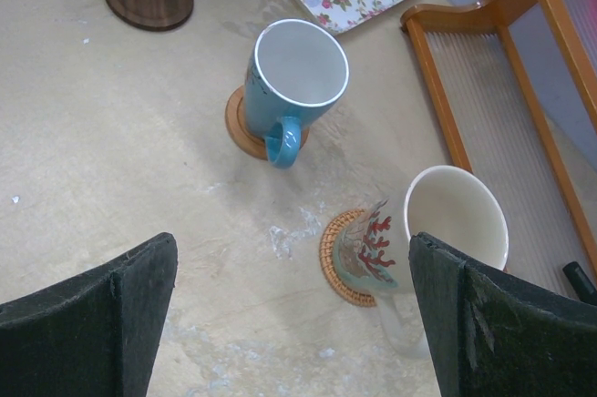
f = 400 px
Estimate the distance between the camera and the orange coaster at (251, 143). 39.7 centimetres.
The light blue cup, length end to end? 11.3 centimetres.
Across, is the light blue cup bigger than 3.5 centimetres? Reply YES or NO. YES.
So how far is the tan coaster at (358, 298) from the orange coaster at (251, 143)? 18.7 centimetres.
